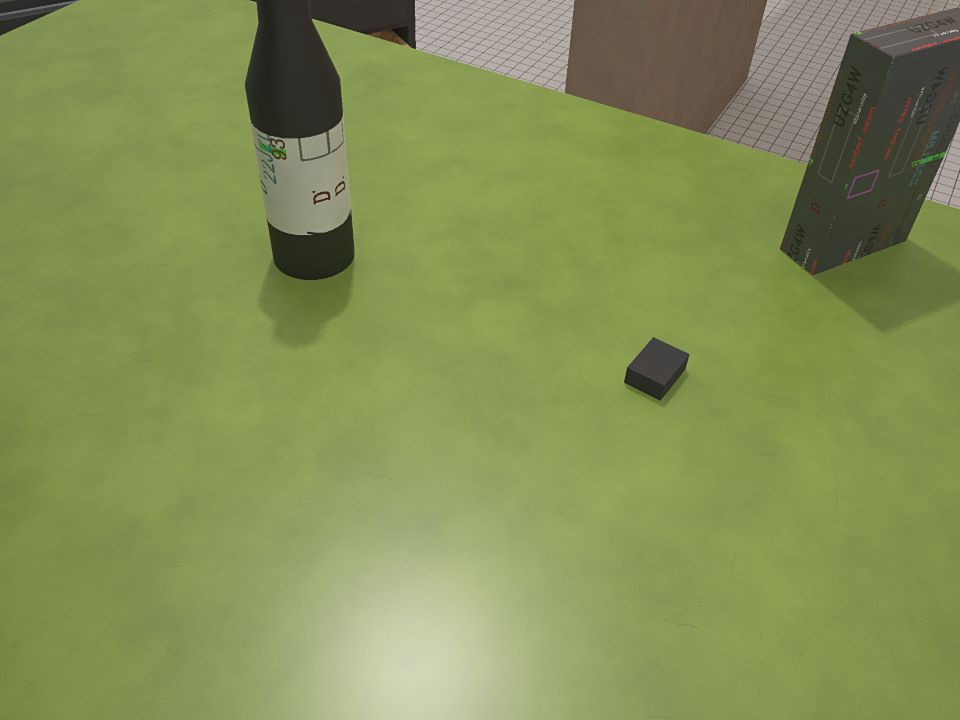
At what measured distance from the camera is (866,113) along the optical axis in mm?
578

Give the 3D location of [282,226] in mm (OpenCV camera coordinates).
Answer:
(-136, -92, 617)

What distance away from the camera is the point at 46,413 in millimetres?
548

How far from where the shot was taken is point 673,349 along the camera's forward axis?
58.5 cm

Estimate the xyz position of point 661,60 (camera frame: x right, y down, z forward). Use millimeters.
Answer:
(299, -493, 1478)

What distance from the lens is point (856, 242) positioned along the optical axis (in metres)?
0.666

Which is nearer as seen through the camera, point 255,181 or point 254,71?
point 254,71

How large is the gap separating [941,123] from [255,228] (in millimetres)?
499

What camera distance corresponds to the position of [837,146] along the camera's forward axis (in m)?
0.607

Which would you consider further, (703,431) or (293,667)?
(703,431)

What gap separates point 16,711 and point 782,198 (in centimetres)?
63.9

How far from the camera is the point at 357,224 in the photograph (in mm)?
696

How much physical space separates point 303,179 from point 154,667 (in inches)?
12.22

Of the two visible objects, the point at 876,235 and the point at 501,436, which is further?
the point at 876,235

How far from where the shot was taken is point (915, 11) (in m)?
2.522

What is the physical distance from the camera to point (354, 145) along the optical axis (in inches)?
30.61

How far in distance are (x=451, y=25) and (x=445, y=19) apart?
39mm

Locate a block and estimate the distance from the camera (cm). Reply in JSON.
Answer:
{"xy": [656, 368], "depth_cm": 57.2}
